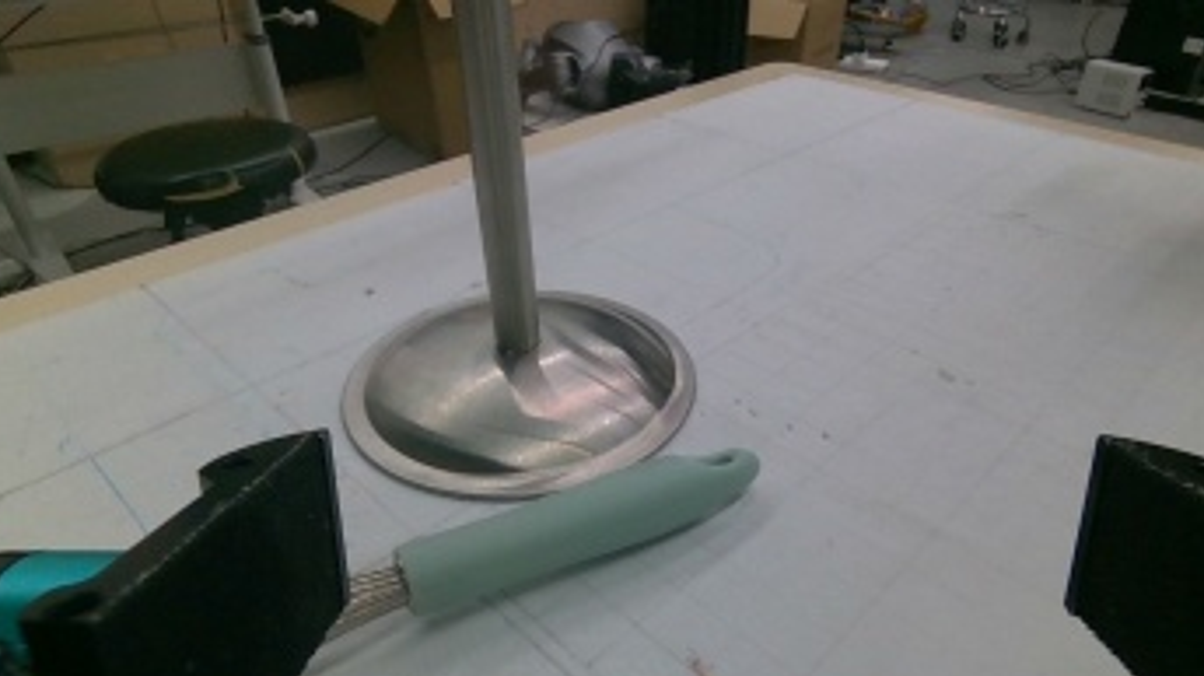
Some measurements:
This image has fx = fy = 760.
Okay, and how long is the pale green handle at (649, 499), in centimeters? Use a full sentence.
The longest side of the pale green handle at (649, 499) is approximately 12 centimeters.

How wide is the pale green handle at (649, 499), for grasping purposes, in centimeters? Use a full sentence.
The real-world width of the pale green handle at (649, 499) is close to 2 centimeters.

